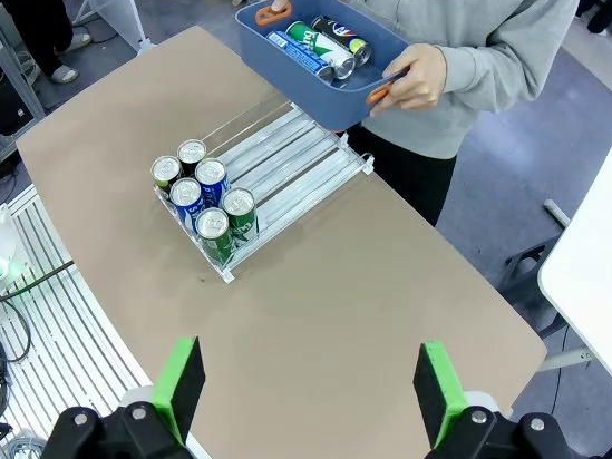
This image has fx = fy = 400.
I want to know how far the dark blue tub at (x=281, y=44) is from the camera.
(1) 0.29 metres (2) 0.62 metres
(2)
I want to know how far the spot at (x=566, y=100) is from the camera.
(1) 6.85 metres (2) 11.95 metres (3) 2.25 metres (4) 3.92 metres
(3)
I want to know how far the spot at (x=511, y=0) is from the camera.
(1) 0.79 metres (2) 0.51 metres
(2)
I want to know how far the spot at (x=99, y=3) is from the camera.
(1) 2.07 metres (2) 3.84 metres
(1)
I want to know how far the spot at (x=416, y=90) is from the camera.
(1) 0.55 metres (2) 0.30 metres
(1)
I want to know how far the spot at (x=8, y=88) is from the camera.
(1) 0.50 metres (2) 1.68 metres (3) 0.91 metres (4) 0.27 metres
(2)
